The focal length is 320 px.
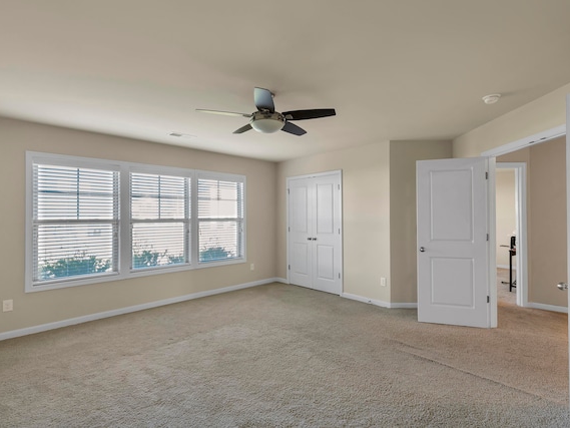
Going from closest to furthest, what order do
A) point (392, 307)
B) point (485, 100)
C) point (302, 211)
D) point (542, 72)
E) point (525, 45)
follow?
point (525, 45) → point (542, 72) → point (485, 100) → point (392, 307) → point (302, 211)

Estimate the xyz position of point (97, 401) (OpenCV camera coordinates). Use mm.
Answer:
(-1400, 1403, 2431)

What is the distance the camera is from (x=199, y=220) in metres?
5.55

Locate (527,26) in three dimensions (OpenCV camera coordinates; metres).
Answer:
(1.44, -1.11, 1.86)

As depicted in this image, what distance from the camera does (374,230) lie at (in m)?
4.99

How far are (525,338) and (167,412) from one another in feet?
12.1

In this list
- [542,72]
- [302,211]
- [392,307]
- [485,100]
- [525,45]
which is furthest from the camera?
[302,211]

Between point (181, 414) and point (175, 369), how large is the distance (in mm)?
713

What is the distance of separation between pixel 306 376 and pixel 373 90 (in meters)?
2.60

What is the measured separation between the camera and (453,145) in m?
4.65

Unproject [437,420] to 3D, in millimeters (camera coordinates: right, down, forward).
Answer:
(1019, 1379, 2106)

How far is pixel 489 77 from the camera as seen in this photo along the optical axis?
256 centimetres

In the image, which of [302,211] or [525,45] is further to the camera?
[302,211]

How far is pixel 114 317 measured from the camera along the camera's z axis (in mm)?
4457

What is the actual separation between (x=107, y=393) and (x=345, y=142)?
419 cm

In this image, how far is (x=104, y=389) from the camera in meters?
2.60

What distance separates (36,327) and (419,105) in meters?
5.07

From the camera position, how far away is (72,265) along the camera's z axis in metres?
4.22

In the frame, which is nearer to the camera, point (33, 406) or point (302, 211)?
point (33, 406)

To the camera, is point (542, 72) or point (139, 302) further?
point (139, 302)

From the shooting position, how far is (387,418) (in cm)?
214

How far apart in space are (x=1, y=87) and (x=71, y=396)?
8.78 feet

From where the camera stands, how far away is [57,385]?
2.67m
